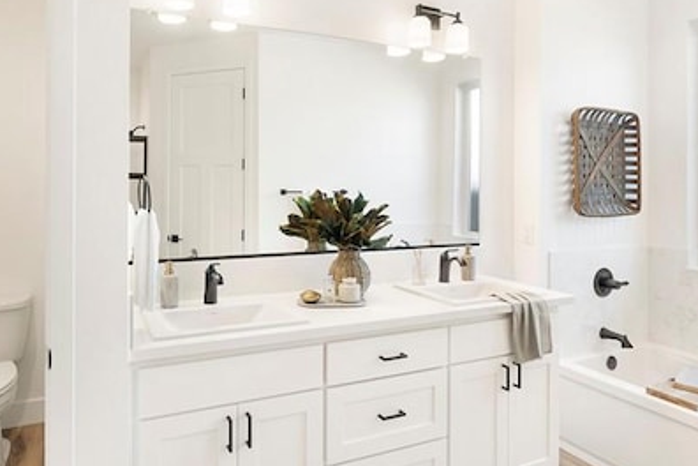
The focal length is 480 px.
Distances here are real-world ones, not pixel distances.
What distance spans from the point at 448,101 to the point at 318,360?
1589 mm

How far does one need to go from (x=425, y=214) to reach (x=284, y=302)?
3.07ft

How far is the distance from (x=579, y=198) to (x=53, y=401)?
8.99 feet

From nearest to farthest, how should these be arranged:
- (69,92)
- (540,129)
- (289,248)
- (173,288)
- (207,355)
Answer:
(69,92) < (207,355) < (173,288) < (289,248) < (540,129)

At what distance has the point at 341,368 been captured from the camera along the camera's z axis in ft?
5.72

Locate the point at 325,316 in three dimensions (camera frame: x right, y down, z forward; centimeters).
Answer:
(-10, 30, 183)

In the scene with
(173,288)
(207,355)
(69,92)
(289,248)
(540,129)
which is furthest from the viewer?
(540,129)

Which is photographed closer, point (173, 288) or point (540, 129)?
point (173, 288)

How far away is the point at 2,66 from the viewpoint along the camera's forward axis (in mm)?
2279

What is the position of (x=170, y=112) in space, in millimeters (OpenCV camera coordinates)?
(-760, -511, 1903)

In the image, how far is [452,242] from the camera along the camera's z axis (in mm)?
2666

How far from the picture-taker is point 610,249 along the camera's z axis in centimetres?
313

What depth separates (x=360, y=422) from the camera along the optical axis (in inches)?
71.0

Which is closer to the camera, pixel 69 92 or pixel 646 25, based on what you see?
pixel 69 92

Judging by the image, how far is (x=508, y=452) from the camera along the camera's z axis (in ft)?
7.24

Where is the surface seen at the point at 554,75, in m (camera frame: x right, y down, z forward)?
(1.14, -0.90, 2.79)

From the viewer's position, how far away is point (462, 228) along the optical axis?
2708 mm

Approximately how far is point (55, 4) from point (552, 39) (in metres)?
2.57

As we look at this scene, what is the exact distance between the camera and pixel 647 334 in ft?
11.0

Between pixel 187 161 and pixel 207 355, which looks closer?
pixel 207 355

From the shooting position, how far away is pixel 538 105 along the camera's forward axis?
274cm

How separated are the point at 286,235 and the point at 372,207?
19.6 inches

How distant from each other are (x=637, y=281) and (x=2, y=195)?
3.78 meters
